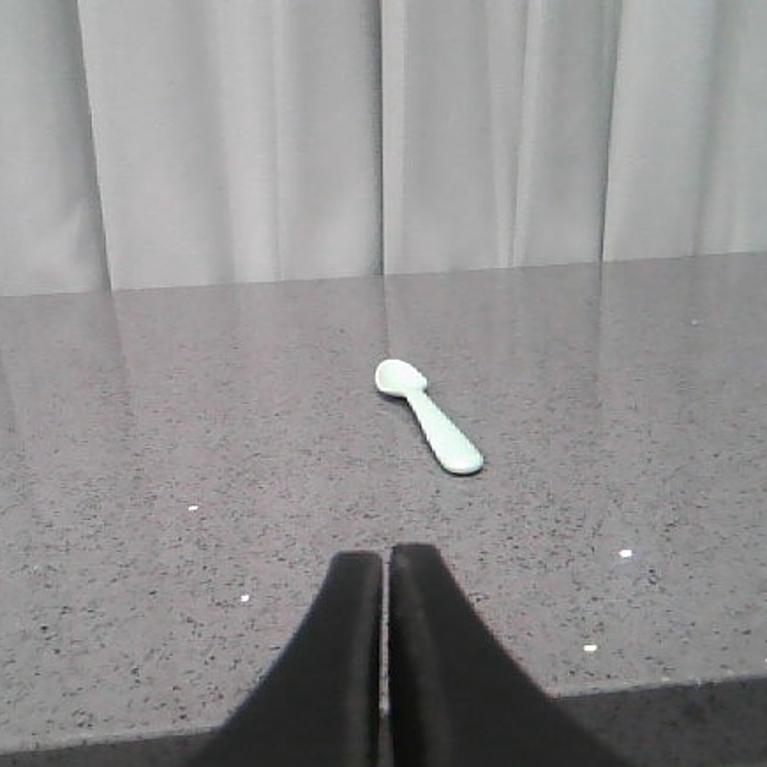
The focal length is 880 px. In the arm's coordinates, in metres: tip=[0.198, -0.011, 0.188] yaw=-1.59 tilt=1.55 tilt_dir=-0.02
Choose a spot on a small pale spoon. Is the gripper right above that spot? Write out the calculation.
Small pale spoon: pixel (395, 378)
Where the gripper would land: below the image
Offset right in the image ≈ 0.021 m
Offset up in the image ≈ 0.426 m
Image right, in the arm's axes = (cos(yaw), sin(yaw)) = (cos(-1.59), sin(-1.59)) = (-0.019, -1.000)
Image up, in the arm's axes = (-sin(yaw), cos(yaw)) = (1.000, -0.019)
Move = offset right * image right + offset up * image up = 0.021 * (-0.019, -1.000) + 0.426 * (1.000, -0.019) = (0.426, -0.029) m
New position = tip + move = (0.198, -0.011) + (0.426, -0.029) = (0.624, -0.040) m
Length of the move = sqrt(0.426^2 + (-0.029)^2) = 0.427 m
Lined up (within 0.02 m)? 0.427 >= 0.02, so no
